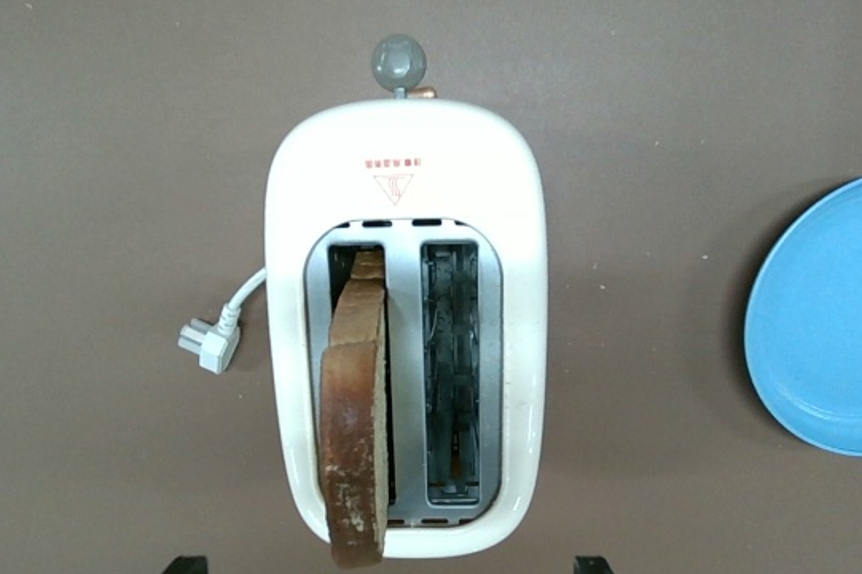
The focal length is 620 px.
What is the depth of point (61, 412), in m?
0.48
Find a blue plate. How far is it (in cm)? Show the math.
Pixel: (843, 303)
Opposite edges: (840, 188), (840, 452)
Span in the image = 452 - 188 = 264 px
Real span ≈ 18.5 cm
Depth = focal length × real span / span in the image = 620 × 18.5 / 264 = 43.4 cm
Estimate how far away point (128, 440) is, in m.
0.48
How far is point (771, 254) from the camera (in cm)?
40.1
